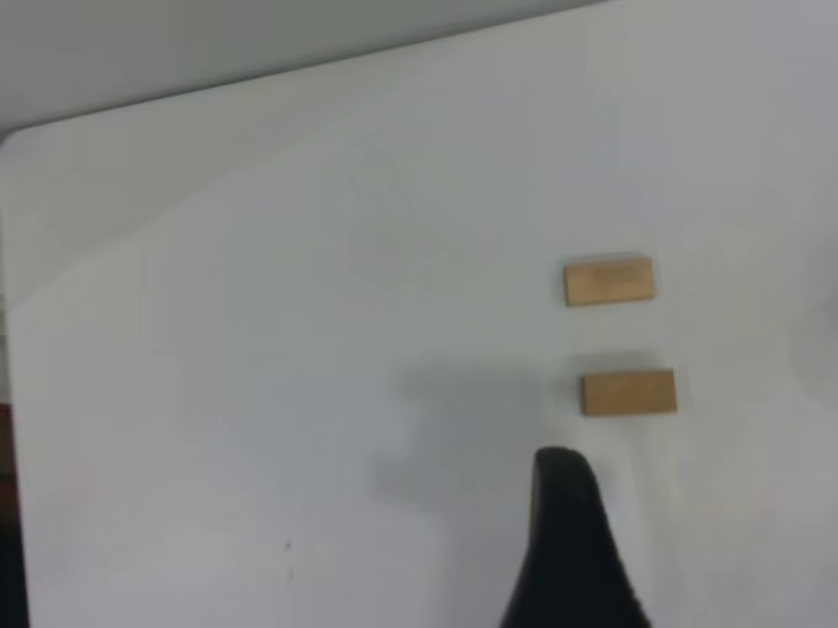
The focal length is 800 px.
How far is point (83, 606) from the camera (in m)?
0.62
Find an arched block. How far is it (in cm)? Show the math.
Position in the image: (629, 393)
Edge pixels: (580, 395), (675, 390)
Apparent size = sqrt((675 - 580)**2 + (395 - 390)**2) = 95 px
Physical size ~ 6.4 cm
Depth = focal length * physical size / apparent size = 800 * 6.4 / 95 = 53.9 cm
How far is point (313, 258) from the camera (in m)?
0.64
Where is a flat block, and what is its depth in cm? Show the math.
Position in the image: (609, 281)
Edge pixels: (565, 285), (652, 276)
Apparent size = sqrt((652 - 565)**2 + (285 - 276)**2) = 87 px
Physical size ~ 6.3 cm
Depth = focal length * physical size / apparent size = 800 * 6.3 / 87 = 57.9 cm
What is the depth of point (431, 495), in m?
0.59
